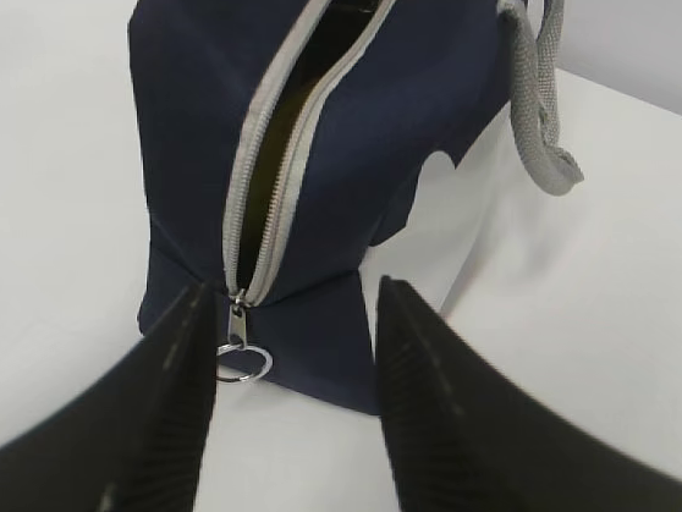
(1) alignment move for the bag @ (322, 69)? No need to be exact.
Solution: right: 1 cm and up: 2 cm
(2) What's the sideways correction so the jaws line up with the zipper @ (246, 297)? No need to be exact.
Solution: left: 2 cm
(3) If the end effector travels 8 cm straight along where it's pointed, does it stop short of the bag @ (322, 69)? Reply YES or NO.
Solution: YES
(4) How far ahead along the tool axis is the zipper @ (246, 297) from the TCP? No need to be exact.
Solution: approx. 9 cm
